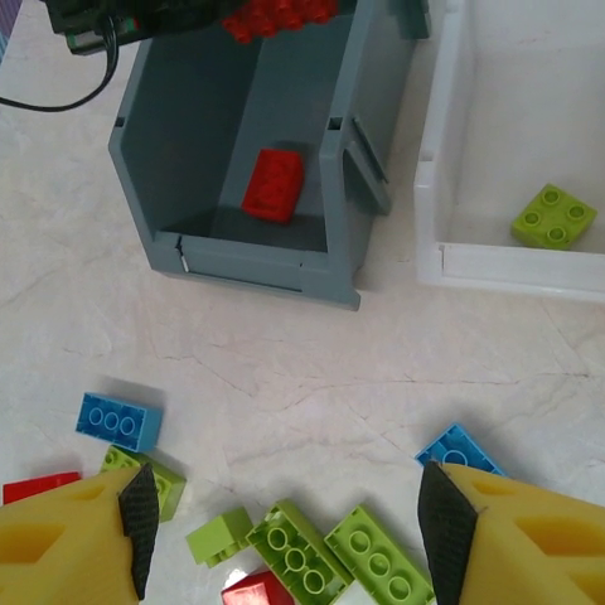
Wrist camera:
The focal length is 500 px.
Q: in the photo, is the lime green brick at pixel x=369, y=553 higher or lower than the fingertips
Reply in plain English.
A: The lime green brick at pixel x=369, y=553 is lower in the photo.
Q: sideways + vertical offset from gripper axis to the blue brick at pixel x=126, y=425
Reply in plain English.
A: It's 118 millimetres left and 174 millimetres down in the gripper's frame.
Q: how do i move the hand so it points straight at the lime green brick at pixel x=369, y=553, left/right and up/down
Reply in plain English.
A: Shift 52 millimetres right and 192 millimetres down.
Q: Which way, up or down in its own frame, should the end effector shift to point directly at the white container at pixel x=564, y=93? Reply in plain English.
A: Go up.
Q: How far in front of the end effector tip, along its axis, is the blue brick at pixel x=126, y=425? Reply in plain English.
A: It's 226 millimetres.
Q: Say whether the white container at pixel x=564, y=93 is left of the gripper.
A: Nope.
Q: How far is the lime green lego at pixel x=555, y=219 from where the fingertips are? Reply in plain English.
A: Around 258 millimetres, I'd say.
